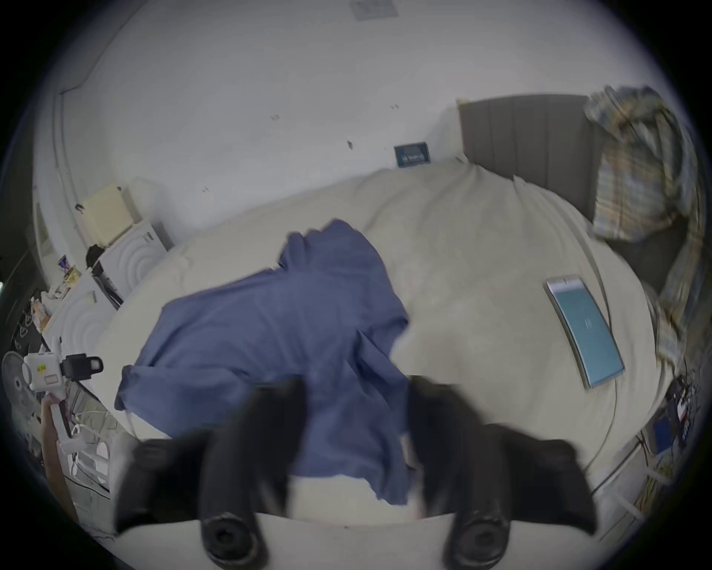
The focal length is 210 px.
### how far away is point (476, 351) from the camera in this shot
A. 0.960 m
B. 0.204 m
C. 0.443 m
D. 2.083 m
B.

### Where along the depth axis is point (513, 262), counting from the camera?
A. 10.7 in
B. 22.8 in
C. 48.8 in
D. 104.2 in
A.

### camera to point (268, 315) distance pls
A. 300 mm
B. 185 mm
A.

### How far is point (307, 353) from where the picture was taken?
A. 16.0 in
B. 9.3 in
B.

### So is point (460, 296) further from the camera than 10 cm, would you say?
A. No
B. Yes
B.

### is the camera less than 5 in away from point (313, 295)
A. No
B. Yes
A.

